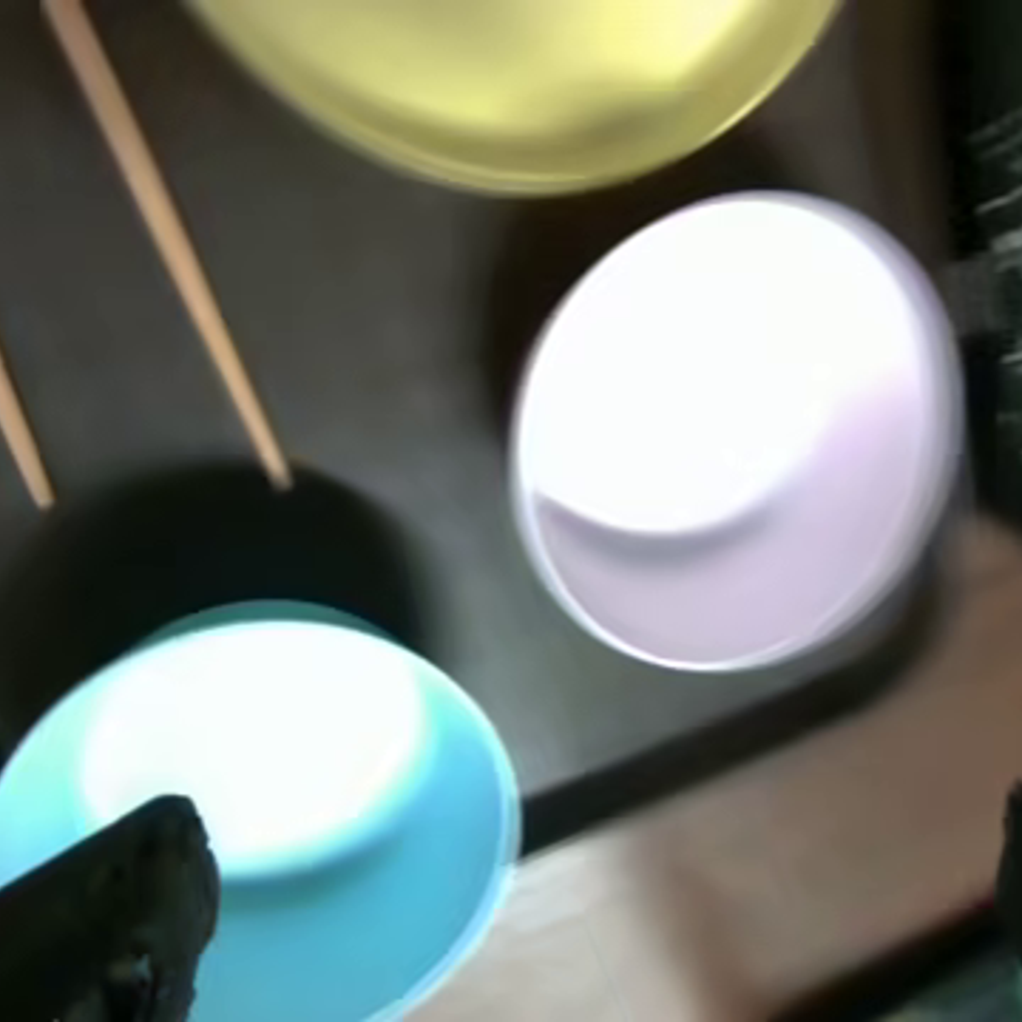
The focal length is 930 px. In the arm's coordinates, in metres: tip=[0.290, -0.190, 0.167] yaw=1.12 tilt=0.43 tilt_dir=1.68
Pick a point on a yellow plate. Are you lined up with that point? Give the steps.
Yellow plate: at (523, 97)
Where the gripper would land: (362, 499)
Offset right in the picture ~ 0.043 m
Offset up in the picture ~ 0.103 m
Picture right, in the arm's axes = (cos(yaw), sin(yaw)) = (cos(1.12), sin(1.12)) = (0.436, 0.900)
Picture up, in the arm's axes = (-sin(yaw), cos(yaw)) = (-0.900, 0.436)
Move = offset right * picture right + offset up * picture up = 0.043 * (0.436, 0.900) + 0.103 * (-0.900, 0.436) = (-0.074, 0.084) m
Goal = tip + move = (0.290, -0.190) + (-0.074, 0.084) = (0.216, -0.106) m
Distance to move = sqrt((-0.074)**2 + 0.084**2) = 0.112 m
Lined up (within 0.02 m)? 0.112 >= 0.02, so no
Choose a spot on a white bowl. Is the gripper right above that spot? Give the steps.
White bowl: at (739, 452)
Where the gripper would land: (362, 499)
Offset right in the picture ~ 0.111 m
Offset up in the picture ~ 0.008 m
Picture right, in the arm's axes = (cos(yaw), sin(yaw)) = (cos(1.12), sin(1.12)) = (0.436, 0.900)
Picture up, in the arm's axes = (-sin(yaw), cos(yaw)) = (-0.900, 0.436)
Move = offset right * picture right + offset up * picture up = 0.111 * (0.436, 0.900) + 0.008 * (-0.900, 0.436) = (0.041, 0.103) m
Goal = tip + move = (0.290, -0.190) + (0.041, 0.103) = (0.331, -0.087) m
Distance to move = sqrt(0.041**2 + 0.103**2) = 0.111 m
Lined up (within 0.02 m)? 0.111 >= 0.02, so no
